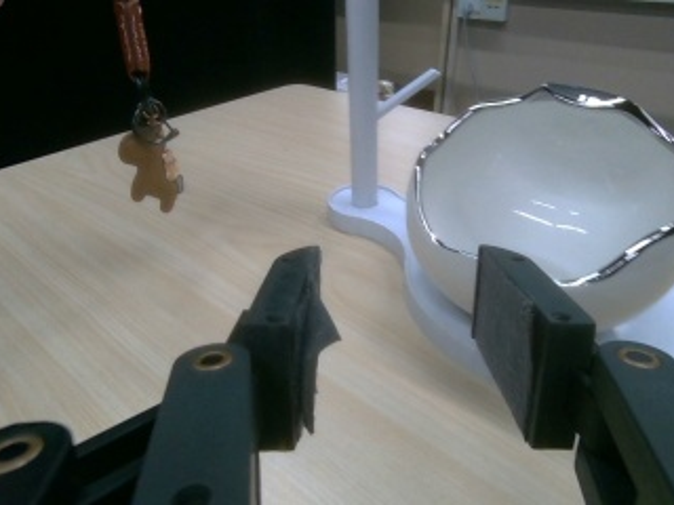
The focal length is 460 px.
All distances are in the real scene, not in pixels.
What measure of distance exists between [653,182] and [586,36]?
4.731 ft

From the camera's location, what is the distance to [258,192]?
0.41 meters

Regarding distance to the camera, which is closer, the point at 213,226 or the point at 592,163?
the point at 592,163

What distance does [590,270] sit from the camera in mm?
236

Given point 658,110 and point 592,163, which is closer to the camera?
point 592,163

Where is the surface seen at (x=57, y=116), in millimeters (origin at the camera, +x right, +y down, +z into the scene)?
(-591, -288, 991)

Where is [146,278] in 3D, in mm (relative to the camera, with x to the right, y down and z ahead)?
(-125, 17, 307)

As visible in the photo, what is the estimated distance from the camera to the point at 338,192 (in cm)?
37.3

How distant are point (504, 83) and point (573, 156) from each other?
1509mm

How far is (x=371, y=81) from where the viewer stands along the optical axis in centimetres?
30.1

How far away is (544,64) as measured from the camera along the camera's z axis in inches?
57.95

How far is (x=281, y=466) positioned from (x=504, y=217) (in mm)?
180

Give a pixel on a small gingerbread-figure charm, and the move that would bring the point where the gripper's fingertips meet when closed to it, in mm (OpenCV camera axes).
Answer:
(154,167), offset (-120, -56, 159)

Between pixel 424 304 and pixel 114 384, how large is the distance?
0.17 meters

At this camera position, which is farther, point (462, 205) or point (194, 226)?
point (194, 226)

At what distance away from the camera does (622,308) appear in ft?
0.61

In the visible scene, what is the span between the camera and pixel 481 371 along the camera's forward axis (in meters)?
0.23

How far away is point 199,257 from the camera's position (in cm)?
32.5
